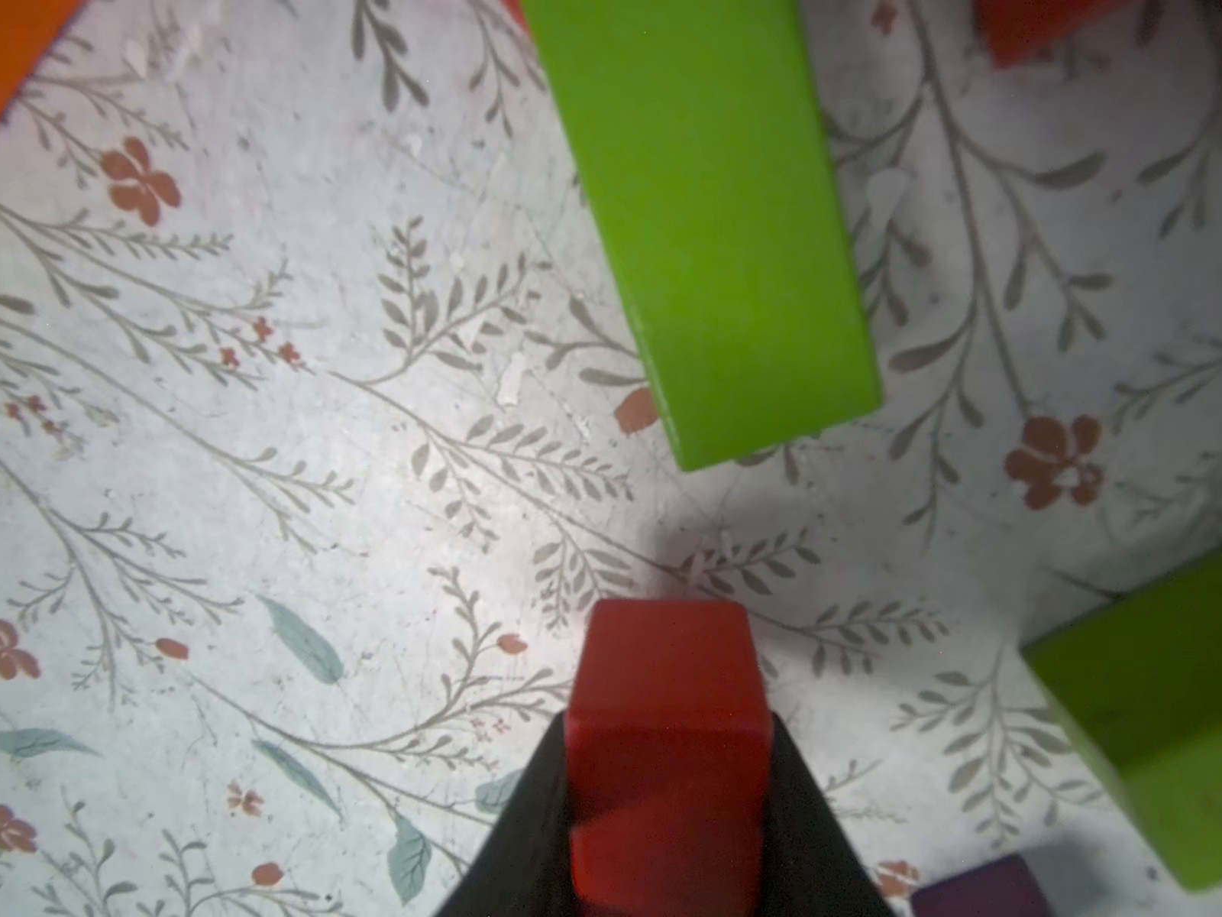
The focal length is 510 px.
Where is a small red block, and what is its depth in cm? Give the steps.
Location: (670, 727)
Opposite edges: (567, 756), (769, 761)
Span in pixels = sqrt((769 - 567)^2 + (761 - 756)^2) = 202 px
Physical span: about 2.7 cm
Depth = focal length * physical span / span in pixels = 510 * 2.7 / 202 = 6.8 cm
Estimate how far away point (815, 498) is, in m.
0.103
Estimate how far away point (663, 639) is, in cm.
8.5
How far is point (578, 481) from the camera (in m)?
0.106
